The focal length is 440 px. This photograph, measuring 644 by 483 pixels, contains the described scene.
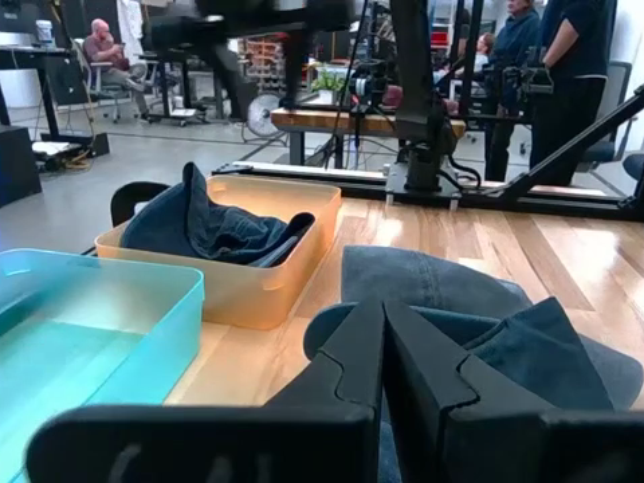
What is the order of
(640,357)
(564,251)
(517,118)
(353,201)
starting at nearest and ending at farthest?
(640,357) < (564,251) < (353,201) < (517,118)

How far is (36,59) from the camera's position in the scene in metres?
3.492

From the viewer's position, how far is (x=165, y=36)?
1.306 ft

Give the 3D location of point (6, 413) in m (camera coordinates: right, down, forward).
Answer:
(-0.217, 0.119, 0.308)

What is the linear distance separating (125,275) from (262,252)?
0.530 feet

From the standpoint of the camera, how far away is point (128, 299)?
39.1cm

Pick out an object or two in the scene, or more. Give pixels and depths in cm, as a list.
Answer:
- teal bin (36, 322): 40.5 cm

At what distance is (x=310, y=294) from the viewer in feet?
1.512

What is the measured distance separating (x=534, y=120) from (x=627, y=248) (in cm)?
143.7

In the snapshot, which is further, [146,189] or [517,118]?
[517,118]

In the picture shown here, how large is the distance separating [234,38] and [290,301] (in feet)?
0.829

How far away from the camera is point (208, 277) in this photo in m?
0.388

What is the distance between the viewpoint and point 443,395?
61 millimetres

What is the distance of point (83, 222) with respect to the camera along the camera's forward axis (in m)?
2.741

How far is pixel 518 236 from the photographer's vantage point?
0.615 metres

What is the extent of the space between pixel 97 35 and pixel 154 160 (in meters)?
1.121

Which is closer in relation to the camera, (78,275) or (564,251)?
(78,275)

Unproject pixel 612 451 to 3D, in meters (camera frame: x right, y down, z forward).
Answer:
(0.024, 0.017, 0.034)
